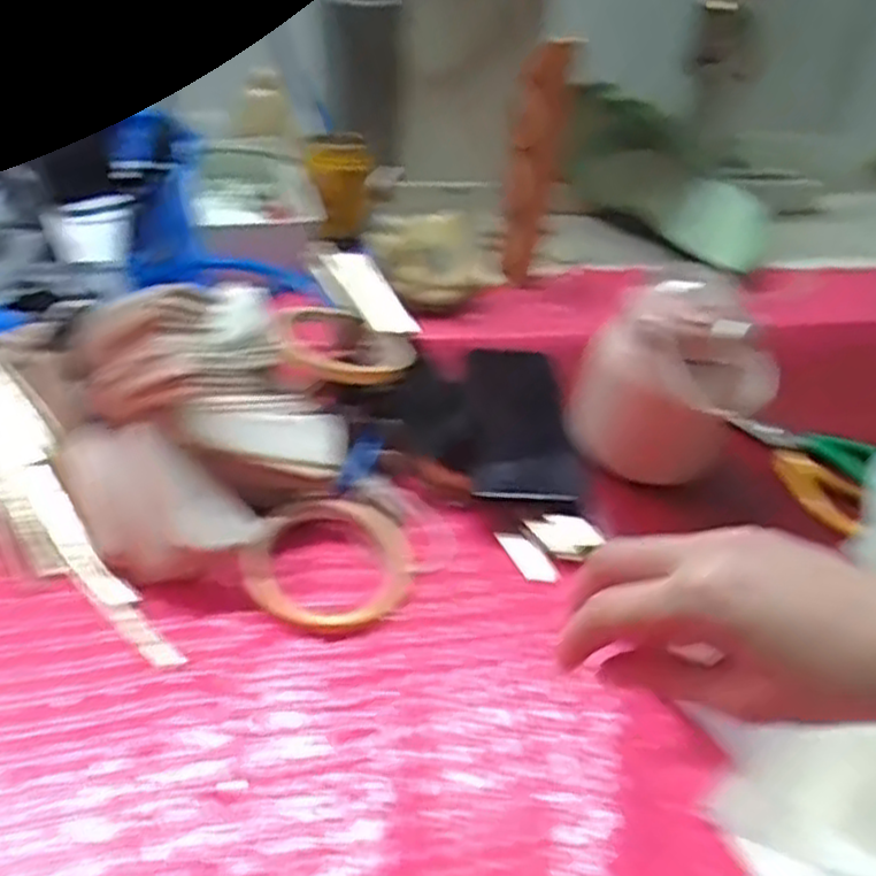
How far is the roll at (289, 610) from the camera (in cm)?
51.1
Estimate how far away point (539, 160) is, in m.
0.678
